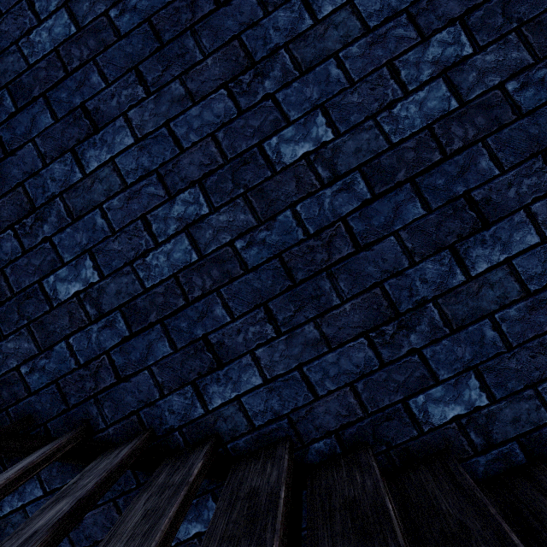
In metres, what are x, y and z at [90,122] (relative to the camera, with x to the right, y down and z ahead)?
(-1.05, -0.86, 1.56)

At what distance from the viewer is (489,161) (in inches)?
51.3

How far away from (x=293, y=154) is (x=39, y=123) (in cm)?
151

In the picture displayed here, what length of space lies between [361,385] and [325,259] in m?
0.66

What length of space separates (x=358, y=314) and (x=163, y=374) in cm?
111

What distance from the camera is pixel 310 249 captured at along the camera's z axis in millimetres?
1411

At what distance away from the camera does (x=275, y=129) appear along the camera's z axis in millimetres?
1431

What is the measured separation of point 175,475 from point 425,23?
245cm

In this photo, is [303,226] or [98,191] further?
[98,191]

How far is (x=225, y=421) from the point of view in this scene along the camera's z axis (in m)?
1.47

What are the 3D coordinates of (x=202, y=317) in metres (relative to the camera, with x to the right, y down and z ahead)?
(-0.38, 0.24, 1.49)

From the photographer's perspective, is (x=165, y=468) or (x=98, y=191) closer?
(x=165, y=468)

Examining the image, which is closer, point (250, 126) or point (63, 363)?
point (250, 126)

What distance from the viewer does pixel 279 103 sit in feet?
4.68

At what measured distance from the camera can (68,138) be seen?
1.58 m

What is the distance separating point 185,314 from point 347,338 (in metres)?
0.87

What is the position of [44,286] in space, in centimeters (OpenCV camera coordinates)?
(-135, 8, 161)

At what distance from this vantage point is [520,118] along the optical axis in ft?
4.22

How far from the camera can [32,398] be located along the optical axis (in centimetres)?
162

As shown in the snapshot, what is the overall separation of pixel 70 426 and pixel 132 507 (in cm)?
73

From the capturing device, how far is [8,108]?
1632 millimetres
